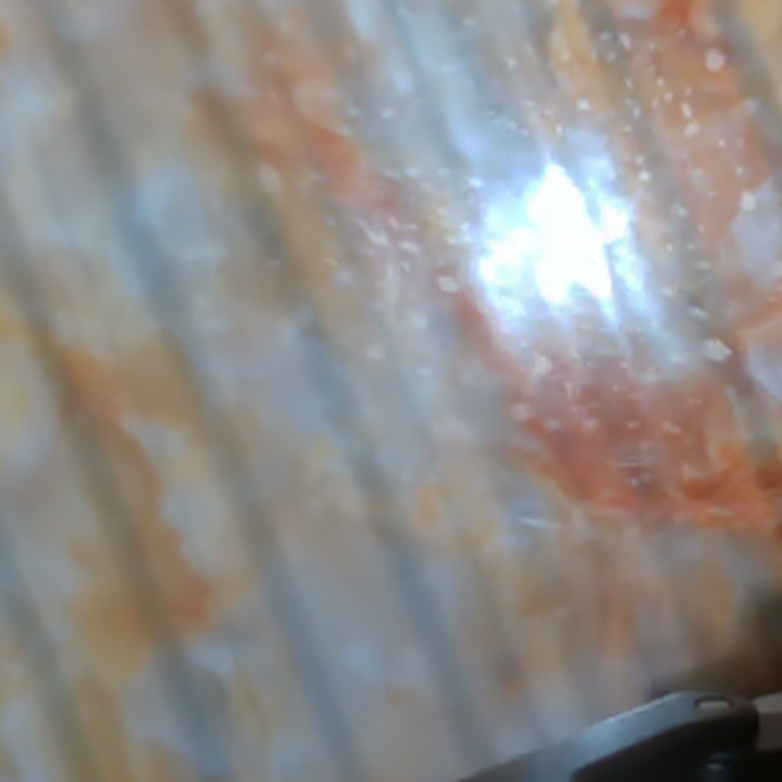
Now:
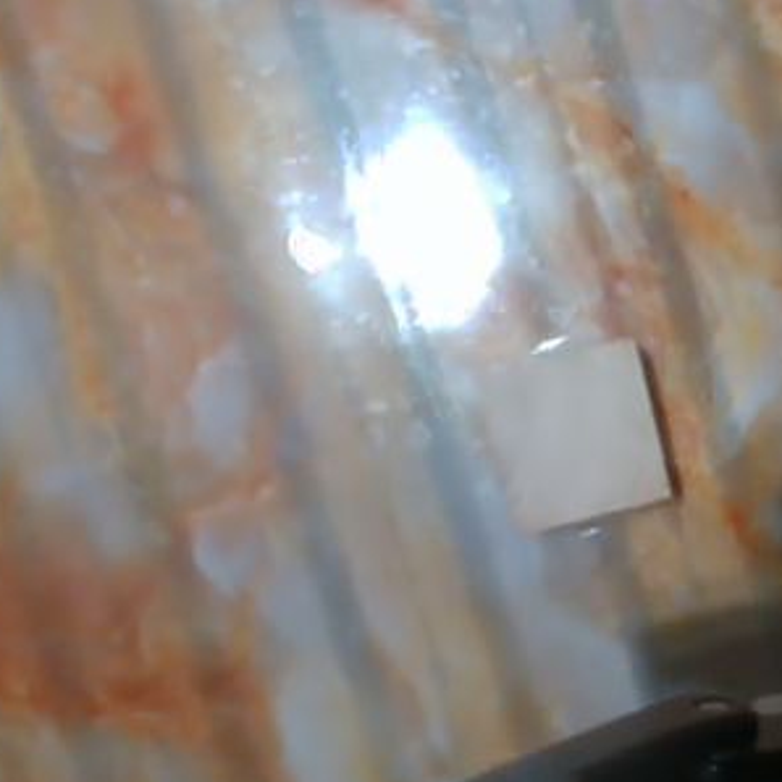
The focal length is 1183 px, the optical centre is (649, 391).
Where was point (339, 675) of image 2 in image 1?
out of view
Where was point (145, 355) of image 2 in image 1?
[695, 194]
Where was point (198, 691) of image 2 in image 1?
[756, 491]
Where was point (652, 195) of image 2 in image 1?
out of view
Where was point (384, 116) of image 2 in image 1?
out of view
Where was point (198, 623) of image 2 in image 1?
[752, 430]
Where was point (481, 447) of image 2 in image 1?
out of view
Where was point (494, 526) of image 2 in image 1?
out of view
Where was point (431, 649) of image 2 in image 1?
out of view
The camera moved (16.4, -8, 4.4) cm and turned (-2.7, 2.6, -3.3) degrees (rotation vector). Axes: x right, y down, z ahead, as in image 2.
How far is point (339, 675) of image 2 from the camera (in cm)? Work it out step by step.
Same point in image 1: out of view, so can't triangulate
Depth ≈ 39.0 cm
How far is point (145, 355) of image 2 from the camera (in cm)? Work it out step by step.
Same point in image 1: (695, 194)
Lens distortion: small
Without the rotation = (695, 194) rotated by (2.7, -2.6, 3.3) degrees = (654, 138)
Parallax in x = 654 - 145 = 509 px
Pixels from centre = 654 - 649 = 5 px
Depth = (focal length · move right - pixels from centre · move ahead) / parallax = (1183 · 16.4 - 5 · 4.4) / 509 = (19401.2 - 22) / 509 = 19379.2 / 509 = 38.1 cm
